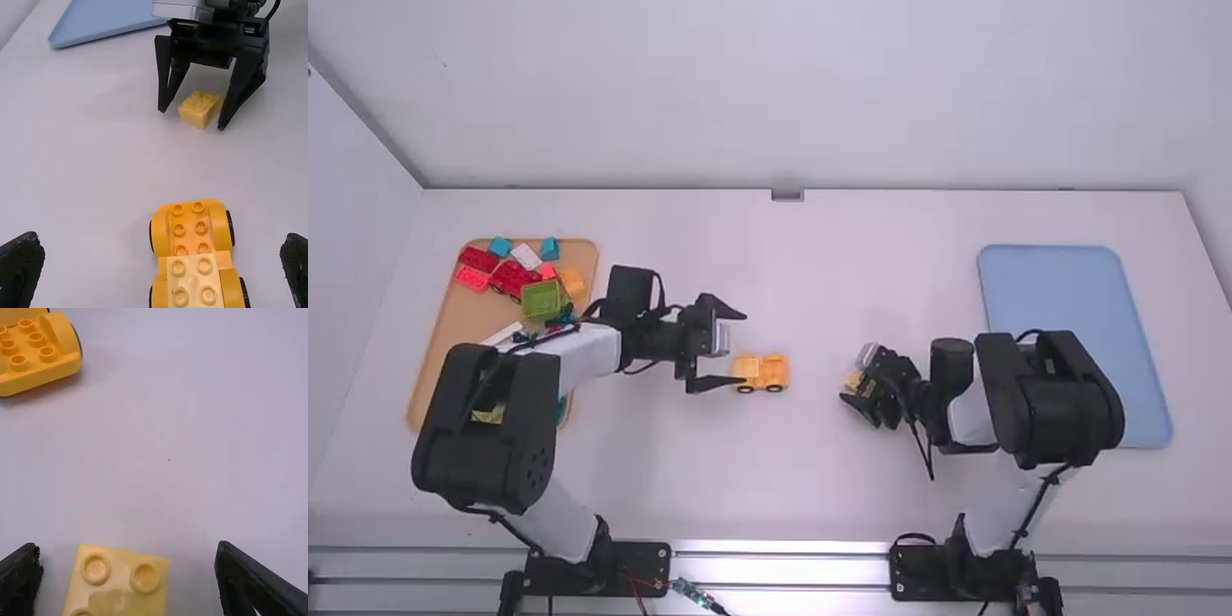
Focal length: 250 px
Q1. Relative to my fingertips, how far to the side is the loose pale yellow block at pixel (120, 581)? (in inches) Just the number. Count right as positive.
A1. -0.1

